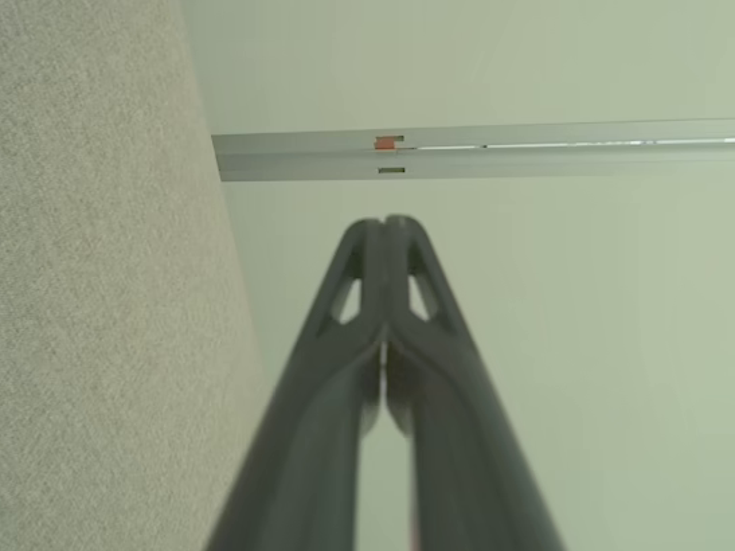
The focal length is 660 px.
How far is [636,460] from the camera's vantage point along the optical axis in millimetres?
1072

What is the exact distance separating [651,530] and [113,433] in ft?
3.631

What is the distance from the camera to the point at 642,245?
84.1cm

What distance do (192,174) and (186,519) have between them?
211 millimetres

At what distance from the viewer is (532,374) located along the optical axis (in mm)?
975

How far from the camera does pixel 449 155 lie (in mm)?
784

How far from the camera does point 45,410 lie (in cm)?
25.9

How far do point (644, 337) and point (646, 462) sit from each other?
26.2 cm

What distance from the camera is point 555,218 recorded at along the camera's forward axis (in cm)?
82.7

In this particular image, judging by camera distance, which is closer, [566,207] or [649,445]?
[566,207]

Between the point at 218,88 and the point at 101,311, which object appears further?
the point at 218,88

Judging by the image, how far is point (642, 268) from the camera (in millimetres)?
861

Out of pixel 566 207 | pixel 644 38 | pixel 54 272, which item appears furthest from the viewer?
pixel 566 207

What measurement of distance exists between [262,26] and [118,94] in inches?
17.64

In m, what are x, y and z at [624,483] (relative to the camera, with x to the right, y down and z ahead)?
(0.416, 0.334, 1.103)

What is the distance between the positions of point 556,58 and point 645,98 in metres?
0.115

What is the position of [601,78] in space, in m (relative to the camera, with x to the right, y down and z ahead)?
(0.265, -0.223, 0.723)

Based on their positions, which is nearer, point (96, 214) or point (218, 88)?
point (96, 214)

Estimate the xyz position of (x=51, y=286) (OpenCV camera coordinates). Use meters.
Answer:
(-0.125, 0.004, 0.259)

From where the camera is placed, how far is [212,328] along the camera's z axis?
0.457 metres

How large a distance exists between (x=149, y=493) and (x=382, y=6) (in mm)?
544

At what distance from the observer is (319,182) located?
32.36 inches

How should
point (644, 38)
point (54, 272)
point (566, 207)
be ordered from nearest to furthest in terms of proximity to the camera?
point (54, 272)
point (644, 38)
point (566, 207)
